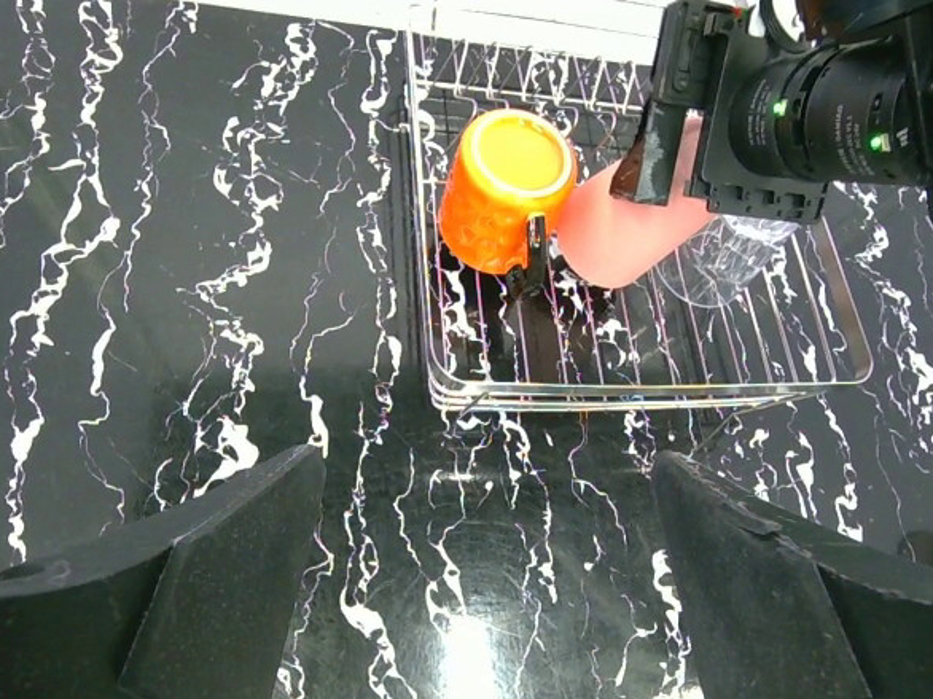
To grab the pink tumbler at x=612, y=239, should the gripper head right or left in the camera's view?
Right
Reading the camera's view from left to right, is the gripper reached after the pink tumbler at x=612, y=239?
No
